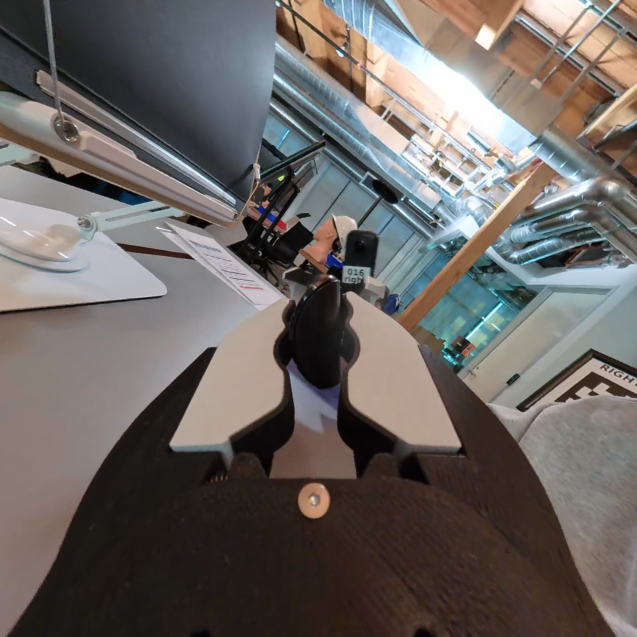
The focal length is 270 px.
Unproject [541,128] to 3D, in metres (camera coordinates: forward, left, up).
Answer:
(2.085, -1.744, 1.480)

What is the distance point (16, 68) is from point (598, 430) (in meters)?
0.592

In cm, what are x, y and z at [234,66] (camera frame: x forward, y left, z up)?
(26.8, 8.4, 25.3)

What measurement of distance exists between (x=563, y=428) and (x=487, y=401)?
3315 millimetres

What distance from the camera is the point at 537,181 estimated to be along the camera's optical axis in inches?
101.89

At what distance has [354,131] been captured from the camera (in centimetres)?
493.6

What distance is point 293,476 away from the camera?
9.81 inches

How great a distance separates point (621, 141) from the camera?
233.9 centimetres

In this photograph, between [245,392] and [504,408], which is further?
[504,408]

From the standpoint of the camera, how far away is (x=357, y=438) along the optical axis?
72 mm

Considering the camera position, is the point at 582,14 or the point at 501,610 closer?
the point at 501,610

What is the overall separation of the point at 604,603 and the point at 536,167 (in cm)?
342.1

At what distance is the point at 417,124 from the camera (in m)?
4.404

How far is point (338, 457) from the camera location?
1.047 ft

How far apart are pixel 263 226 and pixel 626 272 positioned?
387.9cm

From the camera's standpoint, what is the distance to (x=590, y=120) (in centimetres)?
240.4

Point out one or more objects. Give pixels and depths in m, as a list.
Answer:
- grey bench [86, 362]: 0.202 m
- black remote [318, 339]: 0.108 m

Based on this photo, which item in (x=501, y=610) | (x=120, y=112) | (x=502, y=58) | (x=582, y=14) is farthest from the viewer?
(x=502, y=58)
